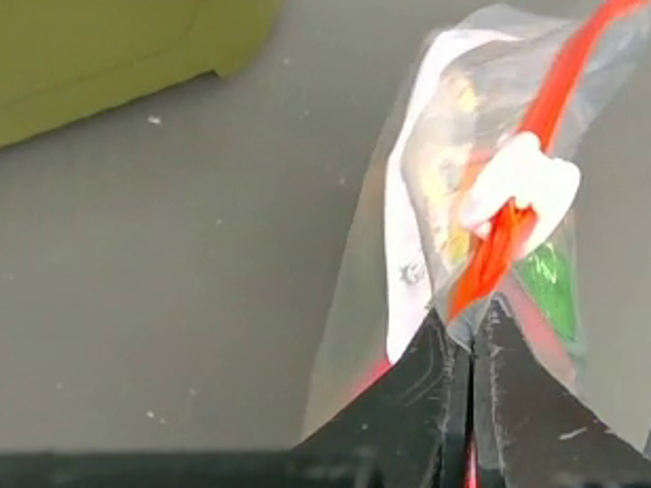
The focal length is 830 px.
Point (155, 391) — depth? Roughly 16.3 in
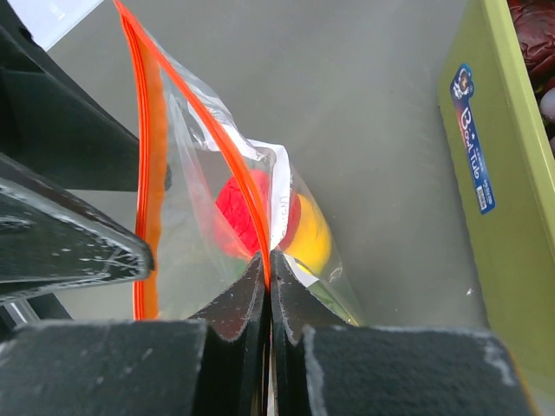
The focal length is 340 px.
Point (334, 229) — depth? Roughly 13.7 in
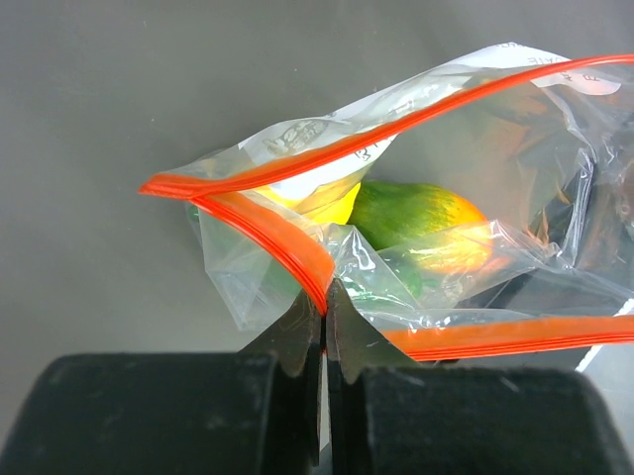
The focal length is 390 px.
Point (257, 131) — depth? Roughly 10.9 in
